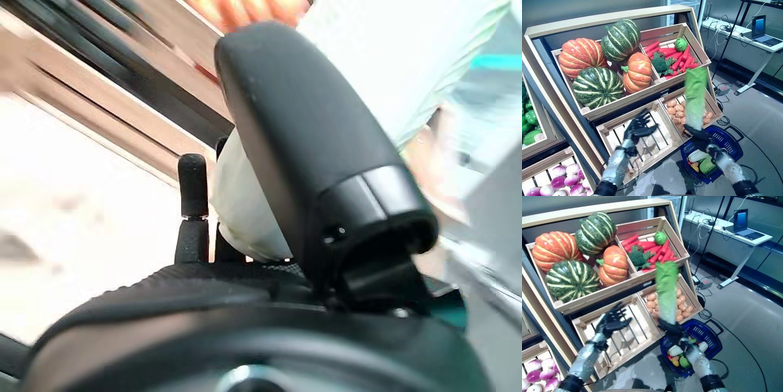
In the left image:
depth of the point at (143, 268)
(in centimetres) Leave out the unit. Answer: 37.5
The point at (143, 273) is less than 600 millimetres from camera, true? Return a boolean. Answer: True
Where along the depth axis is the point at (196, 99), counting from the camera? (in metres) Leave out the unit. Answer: 0.395
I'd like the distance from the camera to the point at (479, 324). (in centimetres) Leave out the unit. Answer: 95.3
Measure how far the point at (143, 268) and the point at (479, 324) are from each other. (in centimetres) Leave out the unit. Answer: 124.6
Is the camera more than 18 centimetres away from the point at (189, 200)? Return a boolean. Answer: False
